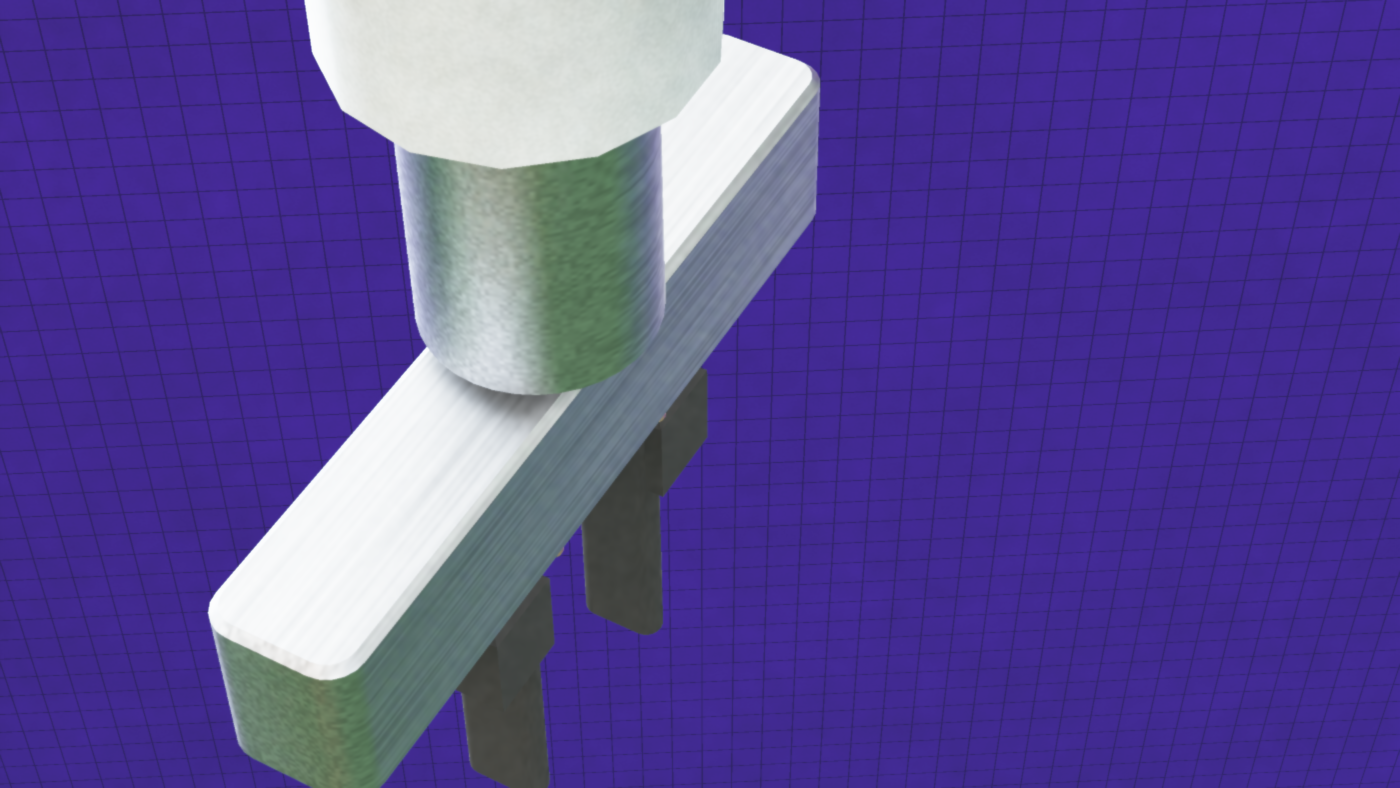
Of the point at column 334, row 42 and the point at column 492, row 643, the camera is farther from the point at column 492, row 643.
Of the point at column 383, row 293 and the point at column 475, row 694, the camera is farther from the point at column 383, row 293.
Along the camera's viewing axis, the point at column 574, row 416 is 0.427 meters out.
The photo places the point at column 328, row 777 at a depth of 0.408 meters.
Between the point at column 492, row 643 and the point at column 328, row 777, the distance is 0.044 meters.
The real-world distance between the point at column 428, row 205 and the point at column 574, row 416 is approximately 0.048 meters.
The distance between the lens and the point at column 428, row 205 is 0.397 meters.
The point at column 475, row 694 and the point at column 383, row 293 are 0.332 meters apart.
